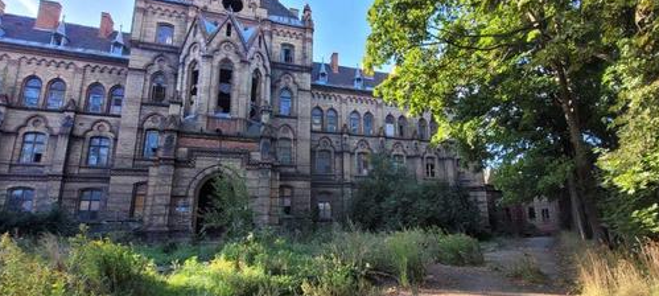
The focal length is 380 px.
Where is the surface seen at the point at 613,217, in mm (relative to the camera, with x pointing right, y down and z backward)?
(6893, 1682, -8595)

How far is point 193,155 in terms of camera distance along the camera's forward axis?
20.8m

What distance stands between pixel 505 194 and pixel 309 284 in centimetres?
953

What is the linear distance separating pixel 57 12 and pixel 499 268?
1403 inches

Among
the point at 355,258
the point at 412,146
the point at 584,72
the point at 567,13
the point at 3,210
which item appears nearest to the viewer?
the point at 567,13

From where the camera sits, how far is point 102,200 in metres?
25.9

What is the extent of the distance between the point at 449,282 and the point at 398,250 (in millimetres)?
1342

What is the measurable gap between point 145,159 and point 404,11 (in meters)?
22.2

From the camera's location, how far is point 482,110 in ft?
43.1

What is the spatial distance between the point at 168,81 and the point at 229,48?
16.1ft

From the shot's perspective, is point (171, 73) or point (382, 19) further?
point (171, 73)

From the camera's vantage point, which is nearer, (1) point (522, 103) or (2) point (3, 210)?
(1) point (522, 103)

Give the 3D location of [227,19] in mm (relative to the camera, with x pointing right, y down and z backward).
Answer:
(-6543, -8453, -26267)

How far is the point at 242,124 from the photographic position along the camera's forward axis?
79.3 ft

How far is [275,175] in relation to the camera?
70.2 feet

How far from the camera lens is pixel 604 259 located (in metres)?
7.66

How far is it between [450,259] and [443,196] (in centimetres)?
1570

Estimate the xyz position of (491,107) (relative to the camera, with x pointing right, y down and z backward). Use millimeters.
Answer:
(5788, -1428, -13094)

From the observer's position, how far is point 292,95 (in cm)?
2965

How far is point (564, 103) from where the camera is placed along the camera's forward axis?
1027 cm

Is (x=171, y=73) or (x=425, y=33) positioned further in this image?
(x=171, y=73)

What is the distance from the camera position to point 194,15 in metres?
28.2

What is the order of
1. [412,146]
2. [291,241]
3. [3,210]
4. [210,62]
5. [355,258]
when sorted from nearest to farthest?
1. [355,258]
2. [291,241]
3. [3,210]
4. [210,62]
5. [412,146]
